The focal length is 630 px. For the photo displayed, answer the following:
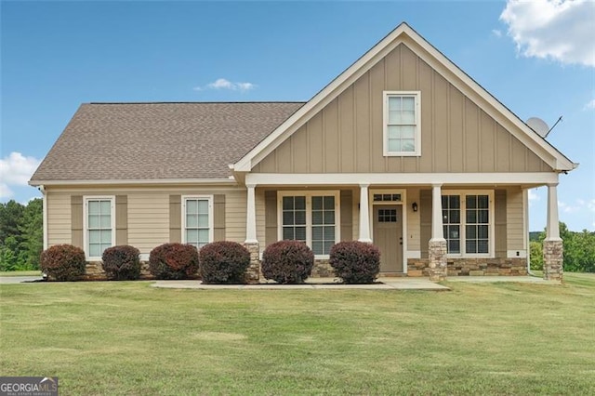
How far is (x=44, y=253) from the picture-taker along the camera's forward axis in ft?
64.9

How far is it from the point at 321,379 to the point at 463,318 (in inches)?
229

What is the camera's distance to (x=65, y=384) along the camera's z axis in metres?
6.94

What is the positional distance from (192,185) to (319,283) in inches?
231

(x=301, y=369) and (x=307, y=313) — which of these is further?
(x=307, y=313)

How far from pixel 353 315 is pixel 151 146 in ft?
41.7

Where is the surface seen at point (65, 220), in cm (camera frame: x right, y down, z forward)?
(-757, 74, 2052)

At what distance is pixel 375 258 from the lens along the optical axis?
56.0 feet

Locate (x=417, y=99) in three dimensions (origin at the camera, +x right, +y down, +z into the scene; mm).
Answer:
(3530, -2903, 18438)

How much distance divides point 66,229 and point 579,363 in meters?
16.5

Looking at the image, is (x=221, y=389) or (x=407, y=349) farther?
(x=407, y=349)

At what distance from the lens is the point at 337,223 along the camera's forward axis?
20219mm

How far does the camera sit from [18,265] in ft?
156

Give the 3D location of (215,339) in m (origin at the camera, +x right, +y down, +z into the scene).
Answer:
(-1.27, 2.19, 9.72)

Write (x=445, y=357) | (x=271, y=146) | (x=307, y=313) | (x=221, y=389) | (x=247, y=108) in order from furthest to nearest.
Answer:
(x=247, y=108) > (x=271, y=146) > (x=307, y=313) > (x=445, y=357) > (x=221, y=389)

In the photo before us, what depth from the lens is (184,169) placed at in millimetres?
20828

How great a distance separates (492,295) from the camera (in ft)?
51.5

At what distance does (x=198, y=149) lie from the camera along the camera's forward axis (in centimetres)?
2211

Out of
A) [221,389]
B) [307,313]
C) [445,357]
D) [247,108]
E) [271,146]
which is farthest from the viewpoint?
[247,108]

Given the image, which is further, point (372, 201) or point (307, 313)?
point (372, 201)

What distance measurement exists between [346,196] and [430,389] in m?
13.6

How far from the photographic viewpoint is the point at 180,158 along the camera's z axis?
70.6 ft

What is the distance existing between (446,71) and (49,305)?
12.4 meters
